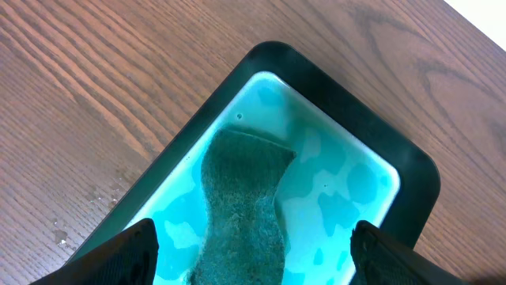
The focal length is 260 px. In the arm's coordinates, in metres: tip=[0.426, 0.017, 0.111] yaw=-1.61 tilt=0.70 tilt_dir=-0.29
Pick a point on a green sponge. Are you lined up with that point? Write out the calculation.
Green sponge: pixel (247, 161)
Going straight down, the gripper lands at: (227, 217)
Offset right in the image: about 0.012 m
Offset up in the image: about 0.039 m
Image right, in the arm's axes = (cos(yaw), sin(yaw)) = (cos(-1.61), sin(-1.61)) = (-0.039, -0.999)
Image up, in the arm's axes = (-sin(yaw), cos(yaw)) = (0.999, -0.039)
Move = offset right * image right + offset up * image up = 0.012 * (-0.039, -0.999) + 0.039 * (0.999, -0.039) = (0.038, -0.014) m
Goal = tip + move = (0.426, 0.017) + (0.038, -0.014) = (0.464, 0.003) m
Length of the move = sqrt(0.038^2 + (-0.014)^2) = 0.040 m
Lined up (within 0.02 m)? 0.040 >= 0.02, so no
